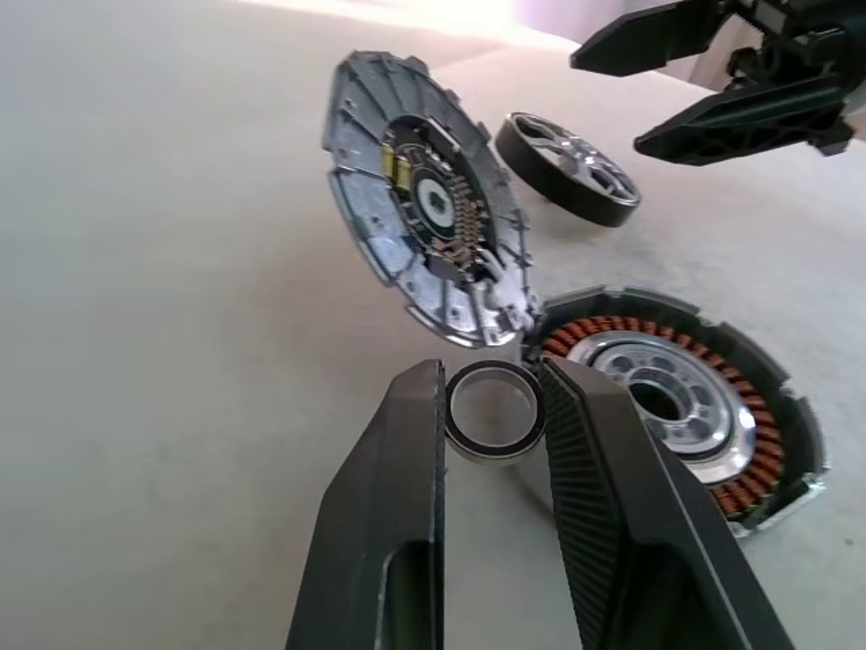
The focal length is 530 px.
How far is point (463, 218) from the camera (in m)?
0.172
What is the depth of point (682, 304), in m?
0.198
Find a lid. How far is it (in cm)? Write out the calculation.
Location: (420, 186)
Edges: (363, 52), (488, 346)
Size in the image = √((488 - 363)² + (346 - 52)²) = 319 px
Physical size ≈ 8.7 cm
Distance from the camera = focal length · physical size / size in the image = 530 · 8.7 / 319 = 14.5 cm
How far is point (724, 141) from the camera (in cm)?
20.7
